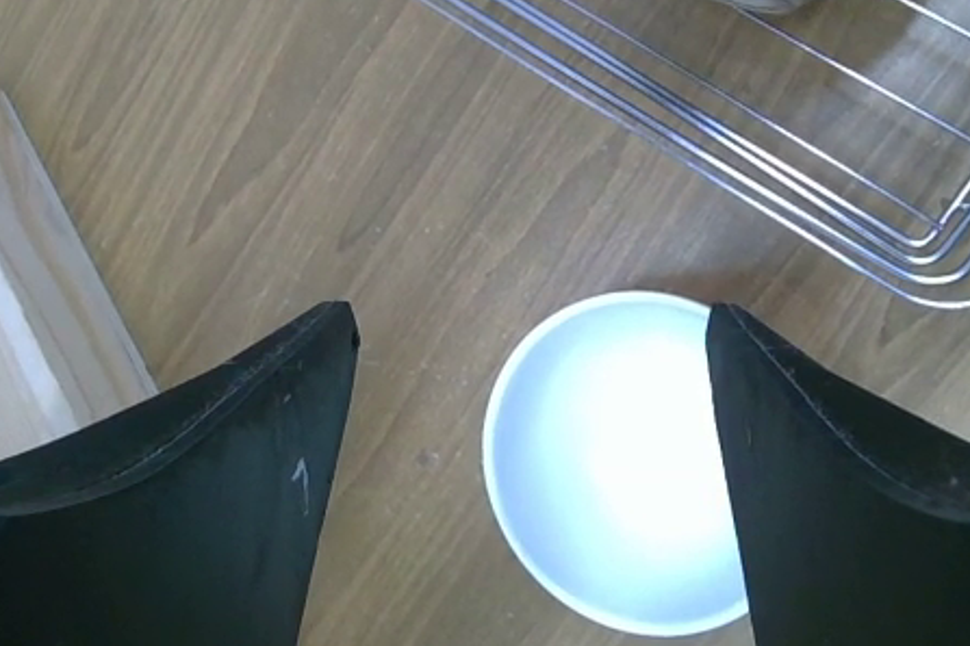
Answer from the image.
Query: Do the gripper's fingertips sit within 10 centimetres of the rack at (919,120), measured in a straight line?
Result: No.
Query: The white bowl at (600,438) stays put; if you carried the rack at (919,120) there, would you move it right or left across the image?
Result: Left.
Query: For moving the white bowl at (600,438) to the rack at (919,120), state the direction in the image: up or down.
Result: Up.
